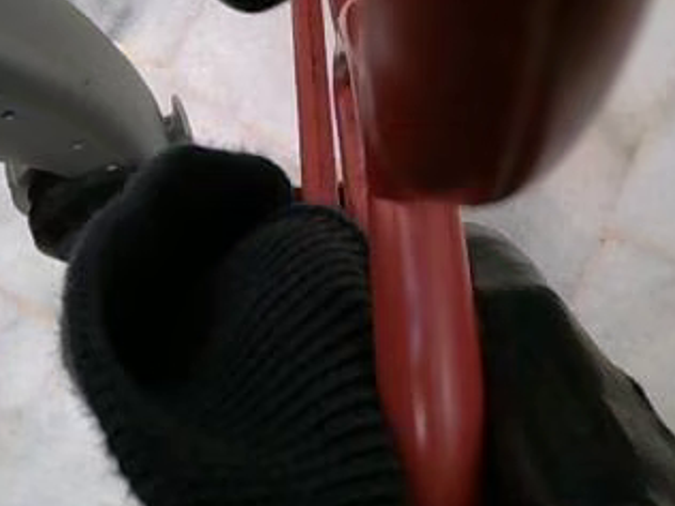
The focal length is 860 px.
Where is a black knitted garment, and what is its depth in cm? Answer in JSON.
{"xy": [218, 310], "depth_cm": 6.7}
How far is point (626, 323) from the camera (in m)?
0.765
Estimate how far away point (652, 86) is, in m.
0.847
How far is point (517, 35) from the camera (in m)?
0.079
